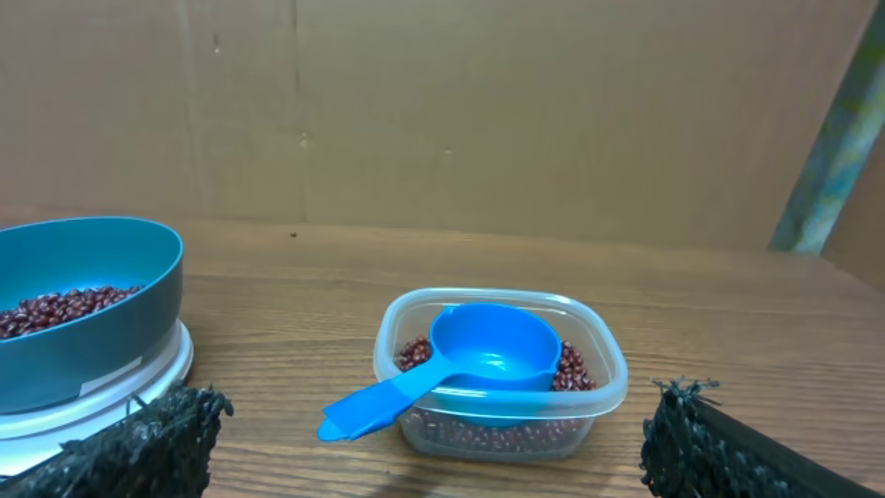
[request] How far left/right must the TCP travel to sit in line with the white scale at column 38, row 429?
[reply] Left: 235 millimetres.
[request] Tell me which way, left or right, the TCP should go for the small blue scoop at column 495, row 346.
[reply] Right.
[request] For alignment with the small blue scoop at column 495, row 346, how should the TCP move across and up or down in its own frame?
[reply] Right: 41 millimetres, then down: 135 millimetres.
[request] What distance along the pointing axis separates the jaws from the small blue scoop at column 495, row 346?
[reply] About 202 millimetres.
